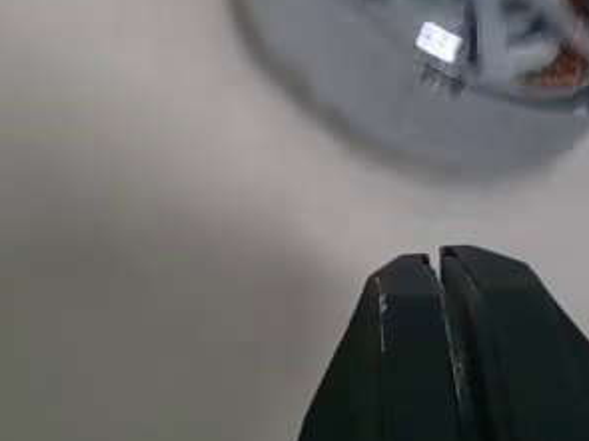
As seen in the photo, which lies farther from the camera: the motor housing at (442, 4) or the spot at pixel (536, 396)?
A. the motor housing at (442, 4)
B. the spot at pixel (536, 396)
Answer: A
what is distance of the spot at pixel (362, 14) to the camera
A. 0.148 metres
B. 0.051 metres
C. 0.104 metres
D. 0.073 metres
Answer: A
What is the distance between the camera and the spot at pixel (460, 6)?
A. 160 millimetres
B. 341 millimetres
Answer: A
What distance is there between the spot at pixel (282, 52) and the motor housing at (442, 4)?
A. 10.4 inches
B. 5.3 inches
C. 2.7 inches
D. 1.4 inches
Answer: D
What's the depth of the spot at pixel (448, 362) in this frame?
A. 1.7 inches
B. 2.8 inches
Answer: B
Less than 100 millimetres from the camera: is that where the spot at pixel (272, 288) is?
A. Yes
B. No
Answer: B
